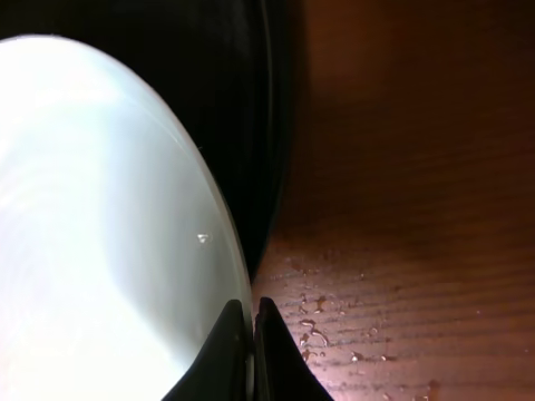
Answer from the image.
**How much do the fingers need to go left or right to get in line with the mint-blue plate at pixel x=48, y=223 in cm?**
Left 7.0 cm.

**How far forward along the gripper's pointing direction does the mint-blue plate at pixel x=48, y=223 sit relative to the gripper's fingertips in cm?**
About 4.1 cm.

